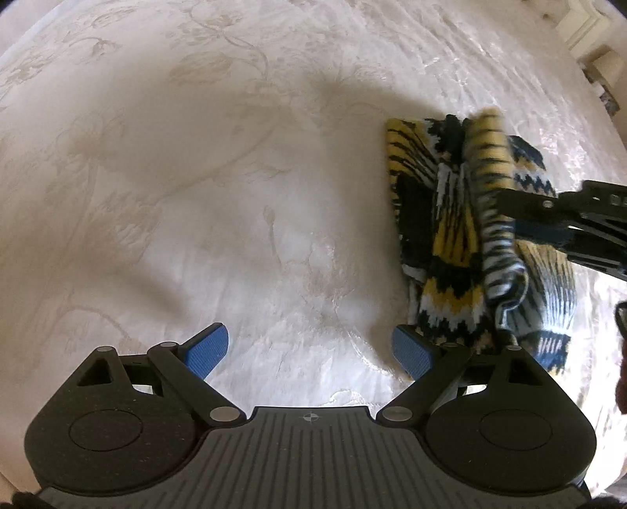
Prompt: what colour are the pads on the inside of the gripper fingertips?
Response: The pads are blue.

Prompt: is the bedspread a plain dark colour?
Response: No, it's a pale, shiny cream with a floral pattern.

Prompt: What is the distance between the camera and the cream bedspread at pixel (195,176) in mm?
Response: The depth of the cream bedspread at pixel (195,176) is 179 millimetres.

Prompt: Compare the depth of pixel (507,63) and pixel (298,324). Which is farther?
Response: Seen from the camera, of pixel (507,63) and pixel (298,324) the further one is pixel (507,63).

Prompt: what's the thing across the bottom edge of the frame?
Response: That's the black gripper on the camera's own arm, with its two jaws open.

Prompt: How far is the knitted garment at pixel (454,243) from me, looking through this camera in mm?
Response: The knitted garment at pixel (454,243) appears at a camera distance of 198 millimetres.

Prompt: How far apart are pixel (165,321) and the cream bedspread at pixel (195,176) in real space, point to point in mm?
Response: The straight-line distance between pixel (165,321) and the cream bedspread at pixel (195,176) is 96 millimetres.

